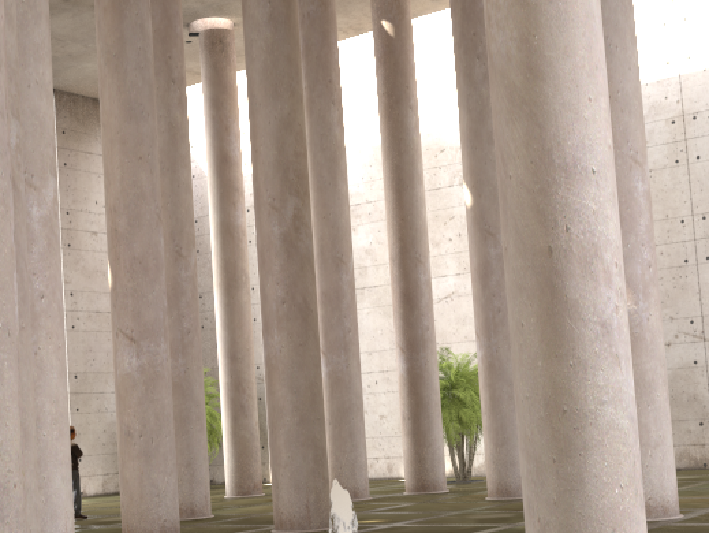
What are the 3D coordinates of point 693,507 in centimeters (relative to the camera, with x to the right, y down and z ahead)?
(453, 323, 1631)

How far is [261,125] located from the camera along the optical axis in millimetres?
16931

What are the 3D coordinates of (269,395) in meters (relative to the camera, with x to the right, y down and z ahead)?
(-1.17, 1.78, 16.58)

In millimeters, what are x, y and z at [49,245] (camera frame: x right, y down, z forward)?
(-3605, -251, 14204)

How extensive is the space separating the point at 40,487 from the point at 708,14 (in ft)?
59.2

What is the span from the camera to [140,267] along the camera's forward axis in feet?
54.5

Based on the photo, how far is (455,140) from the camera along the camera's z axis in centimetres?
2900

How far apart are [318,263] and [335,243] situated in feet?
1.55

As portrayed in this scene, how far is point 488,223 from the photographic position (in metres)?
20.6

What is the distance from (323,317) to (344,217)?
1.93m

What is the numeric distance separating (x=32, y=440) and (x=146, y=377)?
502cm

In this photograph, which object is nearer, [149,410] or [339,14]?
[149,410]

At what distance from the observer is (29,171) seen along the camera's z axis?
14176mm

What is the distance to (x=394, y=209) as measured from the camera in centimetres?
2370

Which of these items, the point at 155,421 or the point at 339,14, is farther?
the point at 339,14

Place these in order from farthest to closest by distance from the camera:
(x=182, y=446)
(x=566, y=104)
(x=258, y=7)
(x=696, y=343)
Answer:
(x=696, y=343) > (x=182, y=446) > (x=258, y=7) > (x=566, y=104)

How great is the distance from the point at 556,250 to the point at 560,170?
54 cm

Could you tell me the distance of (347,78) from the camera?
3094 cm

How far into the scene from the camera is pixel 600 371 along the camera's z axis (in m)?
7.96

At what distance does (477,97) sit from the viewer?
2088cm

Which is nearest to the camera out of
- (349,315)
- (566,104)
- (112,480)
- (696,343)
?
(566,104)

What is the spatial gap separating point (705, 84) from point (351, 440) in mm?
10664

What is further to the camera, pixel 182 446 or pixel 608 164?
pixel 182 446
